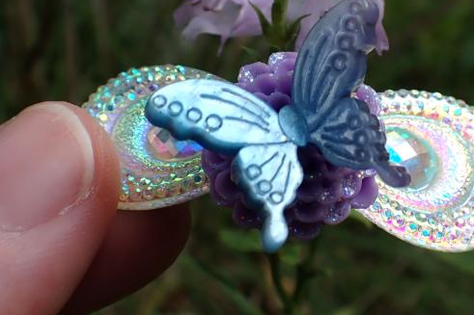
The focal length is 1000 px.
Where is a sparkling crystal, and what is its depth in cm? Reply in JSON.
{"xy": [412, 155], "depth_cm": 12.1}
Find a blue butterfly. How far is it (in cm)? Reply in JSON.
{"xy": [293, 122], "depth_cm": 10.8}
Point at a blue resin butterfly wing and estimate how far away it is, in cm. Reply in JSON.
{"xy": [336, 88], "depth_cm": 10.6}
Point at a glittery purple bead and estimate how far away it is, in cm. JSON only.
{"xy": [320, 174], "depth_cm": 11.1}
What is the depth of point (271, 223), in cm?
9.9
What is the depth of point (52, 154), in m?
0.122
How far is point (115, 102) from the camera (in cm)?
12.7
